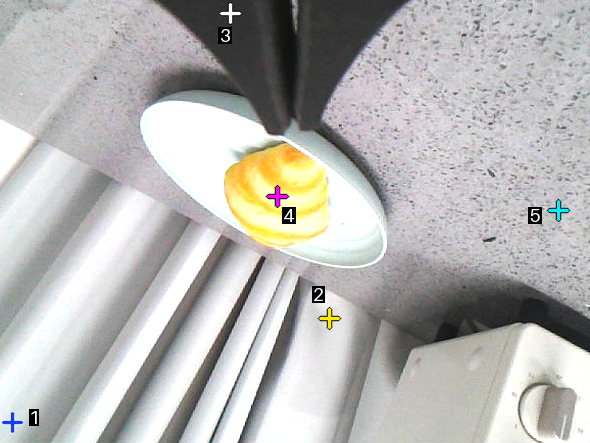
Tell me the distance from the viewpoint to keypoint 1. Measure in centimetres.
approximately 54.1 cm
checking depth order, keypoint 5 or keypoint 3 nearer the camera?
keypoint 3
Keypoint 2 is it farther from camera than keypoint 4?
yes
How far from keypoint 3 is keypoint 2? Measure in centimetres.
approximately 59.1 cm
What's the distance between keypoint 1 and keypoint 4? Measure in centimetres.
approximately 42.8 cm
